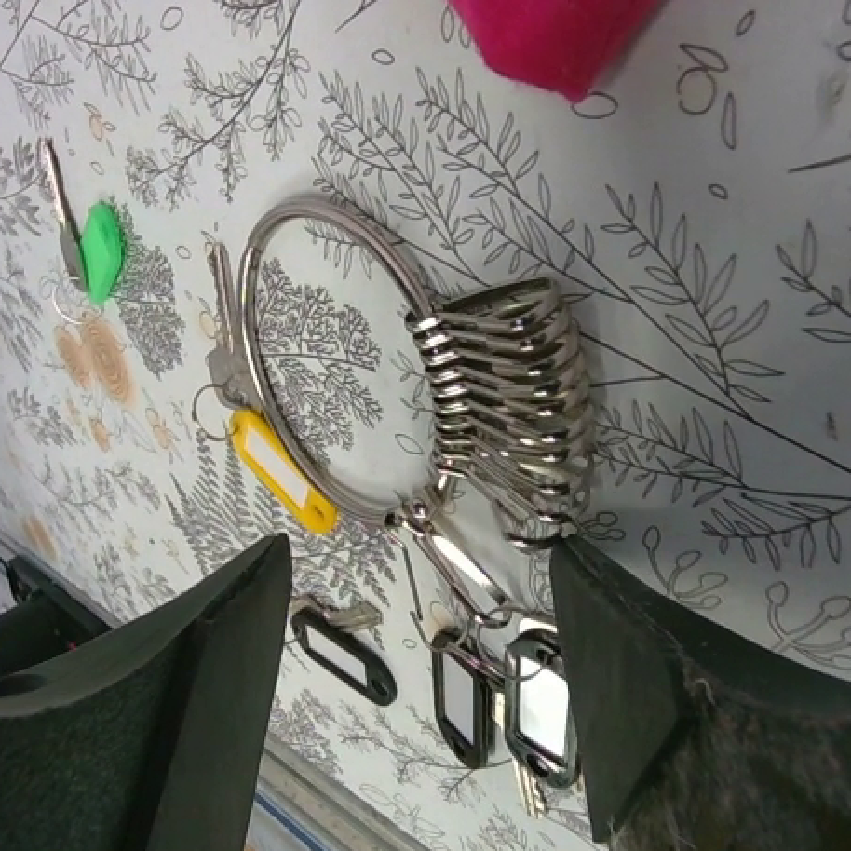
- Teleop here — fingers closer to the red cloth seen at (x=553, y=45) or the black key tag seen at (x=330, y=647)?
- the red cloth
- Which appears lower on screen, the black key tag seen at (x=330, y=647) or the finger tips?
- the black key tag seen at (x=330, y=647)
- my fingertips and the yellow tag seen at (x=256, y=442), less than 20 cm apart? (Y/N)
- Y
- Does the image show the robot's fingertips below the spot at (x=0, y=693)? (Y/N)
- N
